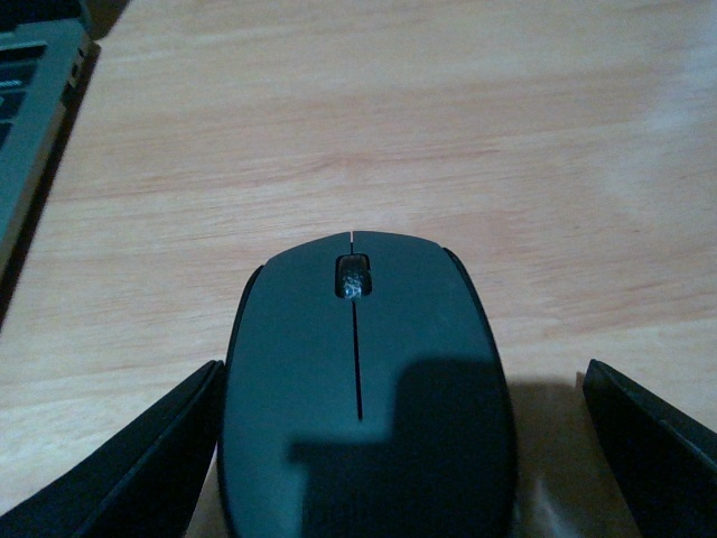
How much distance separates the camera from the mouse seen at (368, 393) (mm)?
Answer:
Approx. 82 mm.
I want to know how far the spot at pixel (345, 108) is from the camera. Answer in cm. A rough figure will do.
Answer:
Approx. 17 cm.
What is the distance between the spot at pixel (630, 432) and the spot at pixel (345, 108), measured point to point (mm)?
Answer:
Approx. 139 mm.
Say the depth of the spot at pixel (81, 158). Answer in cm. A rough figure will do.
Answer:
Approx. 17 cm.
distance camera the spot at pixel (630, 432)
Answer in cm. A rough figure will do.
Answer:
Approx. 9 cm.
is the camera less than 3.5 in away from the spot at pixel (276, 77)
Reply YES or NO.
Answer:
NO.
